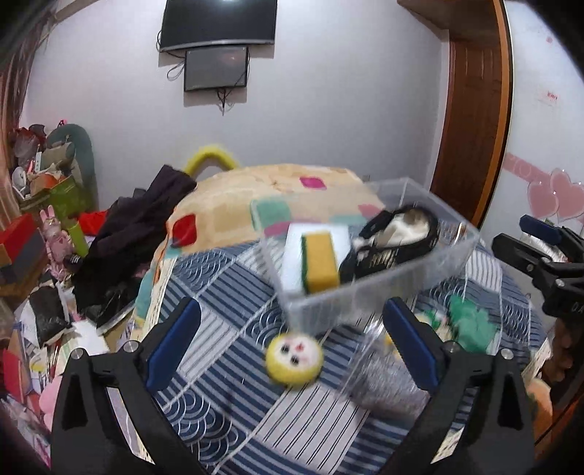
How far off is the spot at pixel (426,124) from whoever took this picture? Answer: 1.722 meters
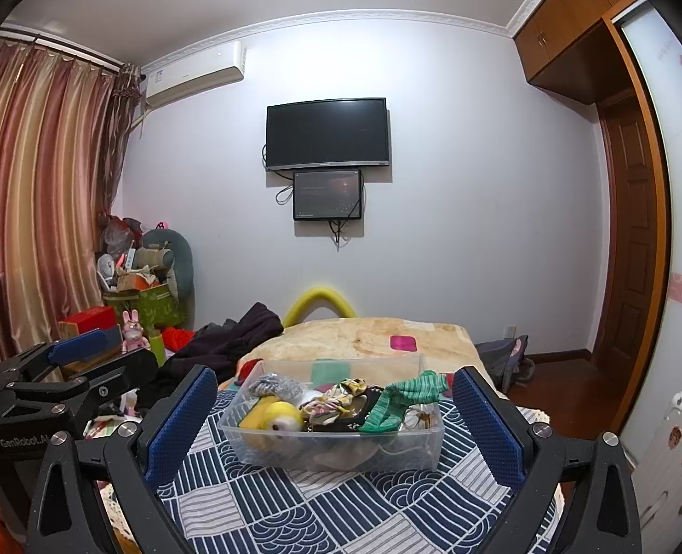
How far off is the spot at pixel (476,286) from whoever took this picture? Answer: 1.649 meters
